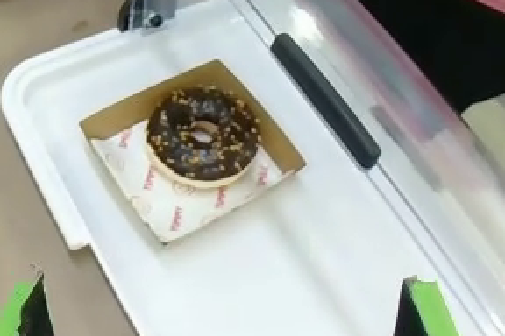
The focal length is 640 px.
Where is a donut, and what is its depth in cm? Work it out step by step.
Pixel: (204, 133)
Edge pixels: (149, 118), (255, 154)
Size in the image = sqrt((255 - 149)^2 + (154 - 118)^2) = 112 px
Actual size ≈ 9.3 cm
Distance from the camera = focal length * actual size / size in the image = 640 * 9.3 / 112 = 53.1 cm
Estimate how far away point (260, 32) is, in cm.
38.2
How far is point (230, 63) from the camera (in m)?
0.591
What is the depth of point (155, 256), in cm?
48.0
